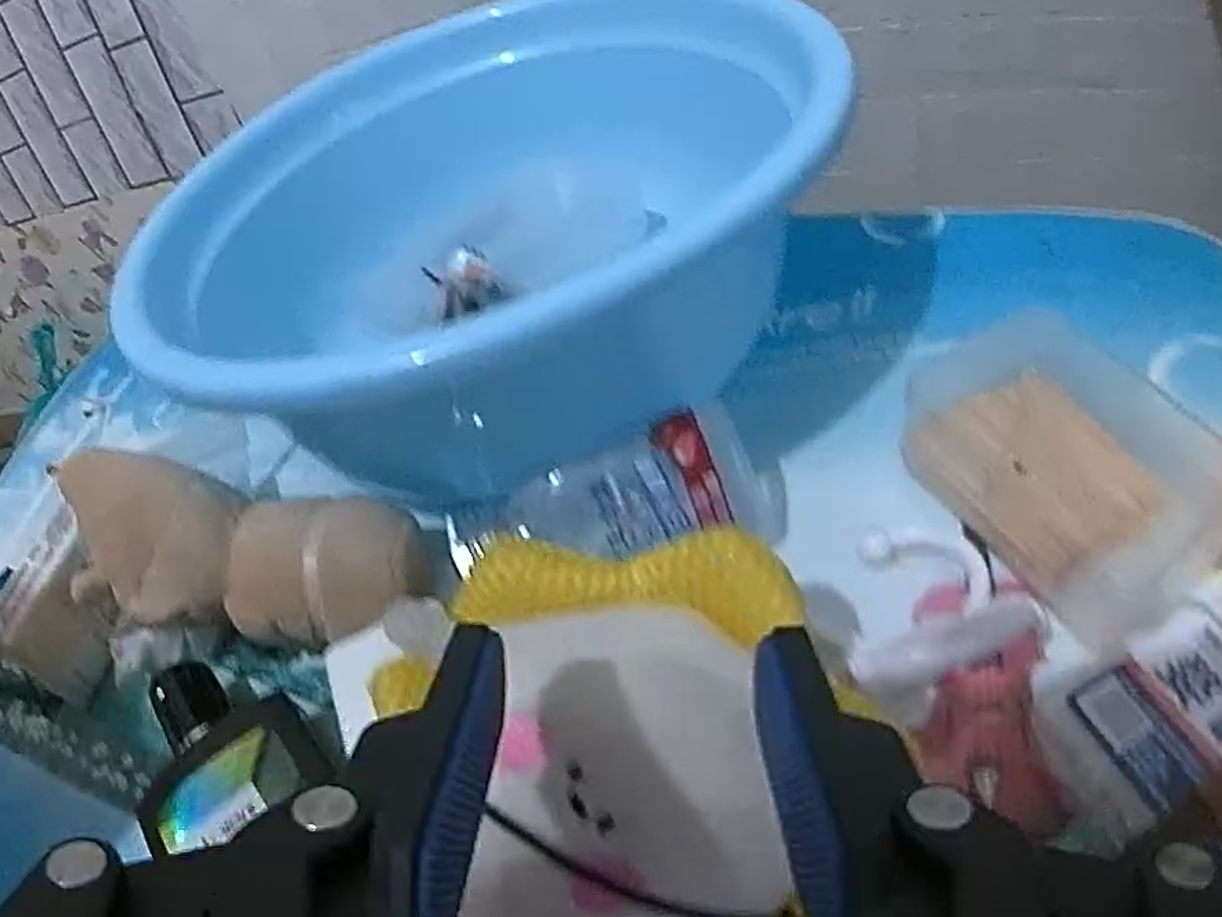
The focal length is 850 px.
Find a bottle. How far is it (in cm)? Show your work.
Location: (625, 499)
Opposite edges: (509, 499), (755, 472)
Size in the image = √((755 - 509)² + (499 - 472)²) = 247 px
True size ≈ 6.5 cm
Depth = focal length × true size / size in the image = 850 × 6.5 / 247 = 22.4 cm
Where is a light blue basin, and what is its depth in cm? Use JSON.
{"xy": [709, 89], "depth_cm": 30.9}
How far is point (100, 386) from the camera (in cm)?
40.0
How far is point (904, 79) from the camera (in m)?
0.69
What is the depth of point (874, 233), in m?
0.32
